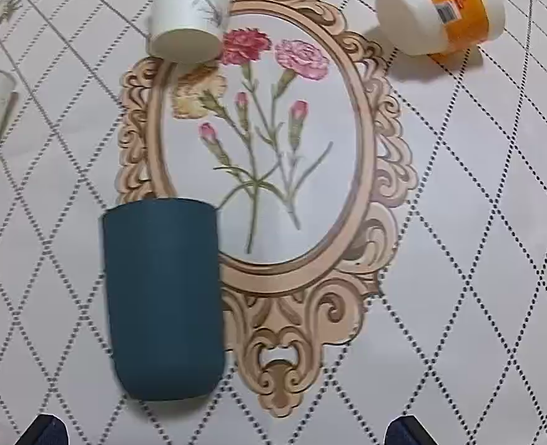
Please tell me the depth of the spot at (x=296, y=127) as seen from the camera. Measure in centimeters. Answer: It's 23.3 cm away.
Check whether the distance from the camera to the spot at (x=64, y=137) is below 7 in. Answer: No
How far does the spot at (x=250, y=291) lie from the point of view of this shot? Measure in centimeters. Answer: I'd estimate 20.8 cm.
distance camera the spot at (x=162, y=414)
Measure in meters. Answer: The depth is 0.189 m.
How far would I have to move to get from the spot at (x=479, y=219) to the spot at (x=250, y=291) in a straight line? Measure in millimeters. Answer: About 147 mm.
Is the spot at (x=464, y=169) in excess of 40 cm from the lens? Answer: No
